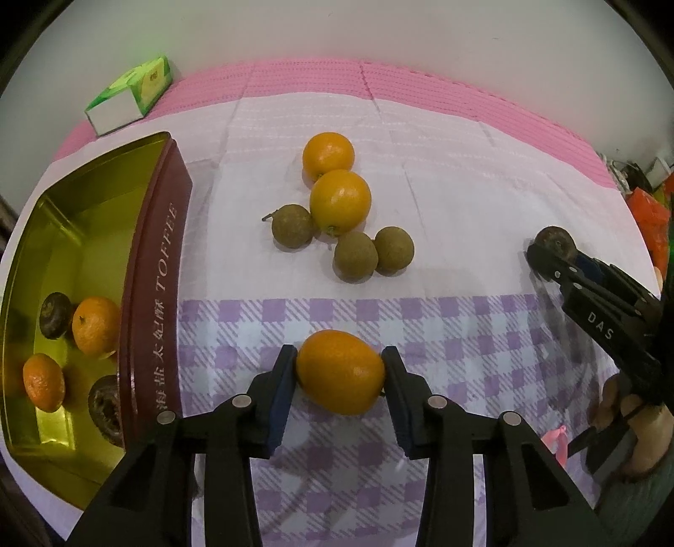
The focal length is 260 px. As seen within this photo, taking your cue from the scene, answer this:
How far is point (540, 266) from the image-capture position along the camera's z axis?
155mm

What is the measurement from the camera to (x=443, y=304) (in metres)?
0.147

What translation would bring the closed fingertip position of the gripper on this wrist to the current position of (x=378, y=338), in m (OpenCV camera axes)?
(0.022, -0.006, 0.005)

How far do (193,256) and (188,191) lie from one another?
5.9cm

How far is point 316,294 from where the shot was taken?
14.2 cm

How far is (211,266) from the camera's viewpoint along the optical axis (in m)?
0.143

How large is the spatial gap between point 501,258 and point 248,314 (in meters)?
0.178

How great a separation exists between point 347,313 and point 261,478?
0.101 meters

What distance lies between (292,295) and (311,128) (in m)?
0.162

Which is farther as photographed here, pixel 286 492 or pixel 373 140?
pixel 373 140

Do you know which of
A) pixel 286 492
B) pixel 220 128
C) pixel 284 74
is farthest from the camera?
pixel 284 74

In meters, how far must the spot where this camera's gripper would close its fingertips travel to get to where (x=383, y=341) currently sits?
0.025

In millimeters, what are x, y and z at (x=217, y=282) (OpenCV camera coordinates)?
(-70, -1, 139)

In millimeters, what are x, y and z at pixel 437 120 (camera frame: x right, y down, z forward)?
(114, -189, 238)

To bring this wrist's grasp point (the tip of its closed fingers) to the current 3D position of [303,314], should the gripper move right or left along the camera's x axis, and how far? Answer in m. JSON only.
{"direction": "left", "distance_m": 0.018}

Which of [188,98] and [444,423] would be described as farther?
[188,98]

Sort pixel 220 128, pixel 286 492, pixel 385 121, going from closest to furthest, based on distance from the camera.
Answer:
1. pixel 286 492
2. pixel 220 128
3. pixel 385 121

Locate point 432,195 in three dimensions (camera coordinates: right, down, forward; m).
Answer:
(0.074, -0.069, 0.183)

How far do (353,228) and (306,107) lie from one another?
6.82 inches

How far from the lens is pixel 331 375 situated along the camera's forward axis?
3.85 inches

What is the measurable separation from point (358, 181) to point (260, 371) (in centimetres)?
11.6

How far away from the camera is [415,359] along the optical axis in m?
0.132

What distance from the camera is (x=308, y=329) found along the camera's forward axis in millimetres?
134

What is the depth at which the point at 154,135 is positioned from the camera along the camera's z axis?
126 mm

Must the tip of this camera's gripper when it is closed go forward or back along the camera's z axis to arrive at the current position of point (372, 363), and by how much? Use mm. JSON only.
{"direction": "back", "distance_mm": 31}

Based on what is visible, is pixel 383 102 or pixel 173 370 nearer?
pixel 173 370

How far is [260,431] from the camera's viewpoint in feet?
0.217
